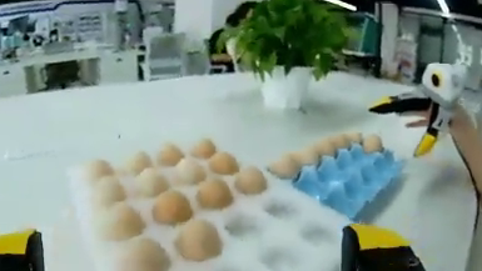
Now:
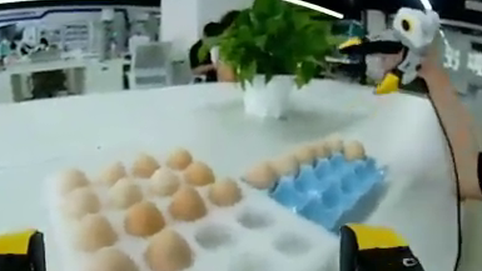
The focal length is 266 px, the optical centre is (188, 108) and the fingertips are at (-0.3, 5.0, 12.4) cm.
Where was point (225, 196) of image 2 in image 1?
[252, 185]
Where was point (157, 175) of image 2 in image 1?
[182, 164]
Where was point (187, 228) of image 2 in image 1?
[216, 217]
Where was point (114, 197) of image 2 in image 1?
[141, 186]
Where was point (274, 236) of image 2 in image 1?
[300, 225]
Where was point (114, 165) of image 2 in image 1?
[138, 154]
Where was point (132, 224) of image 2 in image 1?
[160, 212]
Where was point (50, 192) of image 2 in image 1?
[76, 182]
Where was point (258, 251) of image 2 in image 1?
[285, 240]
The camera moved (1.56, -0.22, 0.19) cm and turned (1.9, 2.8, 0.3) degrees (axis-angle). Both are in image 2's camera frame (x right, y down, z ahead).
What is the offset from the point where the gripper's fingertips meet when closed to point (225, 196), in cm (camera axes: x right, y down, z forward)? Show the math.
In image 1: (252, 185)
Lens distortion: too large to triangulate
Depth by eye ≈ 28.4 cm
Right of the camera ≈ 4.2 cm
Down from the camera ≈ 9.8 cm
Offset = (right, down, depth) − fingertips = (4.2, 9.8, 28.4) − (-0.3, 5.0, 12.4) = (4.5, 4.8, 16.0) cm
Would the fingertips close on that exact spot? no
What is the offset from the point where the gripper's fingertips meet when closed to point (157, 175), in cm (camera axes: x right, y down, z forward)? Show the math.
In image 1: (182, 164)
Lens distortion: too large to triangulate
Depth by eye ≈ 31.2 cm
Right of the camera ≈ -3.7 cm
Down from the camera ≈ 8.0 cm
Offset = (right, down, depth) − fingertips = (-3.7, 8.0, 31.2) − (-0.3, 5.0, 12.4) = (-3.4, 3.0, 18.8) cm
Would the fingertips close on that exact spot? no
